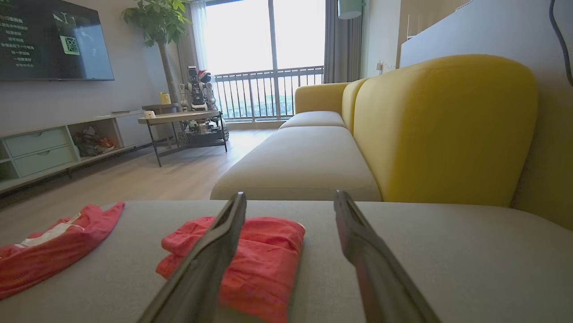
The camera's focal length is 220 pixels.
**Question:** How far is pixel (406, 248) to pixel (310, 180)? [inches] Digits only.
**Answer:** 15.9

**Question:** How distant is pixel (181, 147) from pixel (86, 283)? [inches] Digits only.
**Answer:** 101.5

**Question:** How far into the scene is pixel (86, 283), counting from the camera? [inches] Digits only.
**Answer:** 12.0

